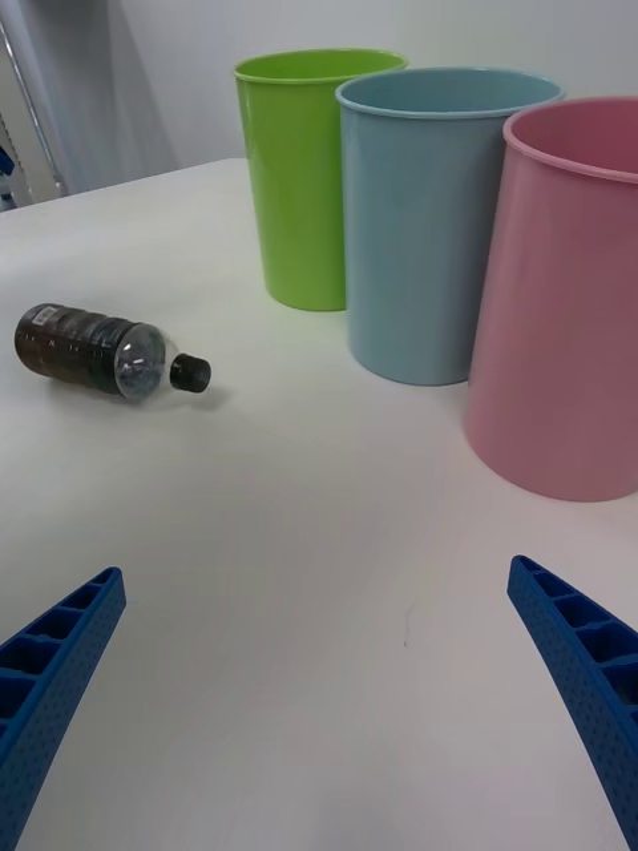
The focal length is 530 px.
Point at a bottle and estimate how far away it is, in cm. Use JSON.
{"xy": [133, 362], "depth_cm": 42.2}
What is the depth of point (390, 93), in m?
0.42
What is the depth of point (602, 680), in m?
0.10
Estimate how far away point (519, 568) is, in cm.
14.9
